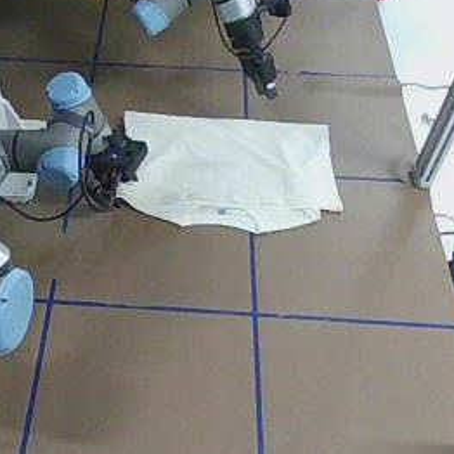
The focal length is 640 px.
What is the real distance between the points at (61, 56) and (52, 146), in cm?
77.2
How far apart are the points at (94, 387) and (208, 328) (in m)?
0.247
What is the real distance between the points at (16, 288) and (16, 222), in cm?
58.6
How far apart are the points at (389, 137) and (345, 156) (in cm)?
13.8
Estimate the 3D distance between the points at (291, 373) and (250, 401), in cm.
10.0
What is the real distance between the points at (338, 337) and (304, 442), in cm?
23.9
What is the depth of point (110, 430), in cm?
109.4
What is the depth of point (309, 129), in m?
1.526
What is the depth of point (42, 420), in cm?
110.7
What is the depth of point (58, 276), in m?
1.289
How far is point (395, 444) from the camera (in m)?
1.082
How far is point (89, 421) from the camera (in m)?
1.105
